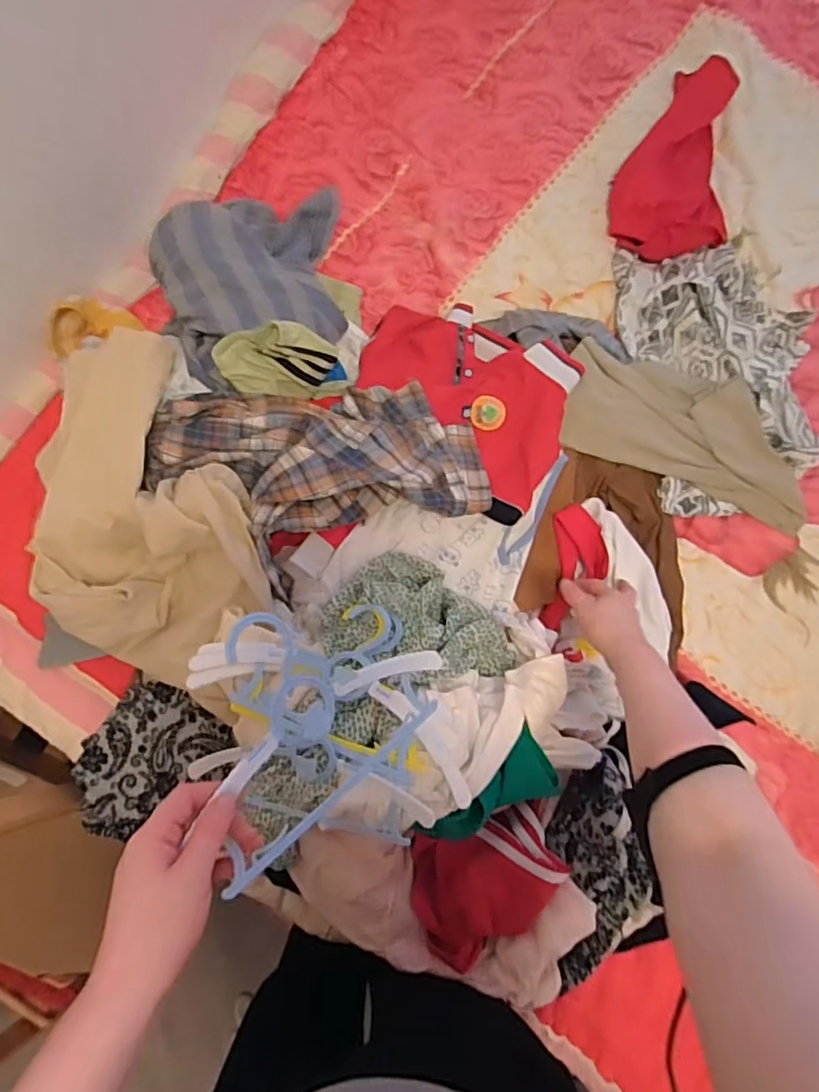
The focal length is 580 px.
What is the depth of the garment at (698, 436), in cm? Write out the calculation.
Edge pixels: (565, 407), (804, 501)
Physical size ≈ 37.4 cm
Apparent size = √((804 − 565)² + (501 − 407)²) = 257 px
Distance = focal length × physical size / apparent size = 580 × 37.4 / 257 = 84.4 cm
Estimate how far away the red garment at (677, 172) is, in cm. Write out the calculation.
Edge pixels: (679, 72), (663, 260)
Physical size ≈ 29.2 cm
Apparent size = √((679 − 663)² + (260 − 72)²) = 189 px
Distance = focal length × physical size / apparent size = 580 × 29.2 / 189 = 89.6 cm
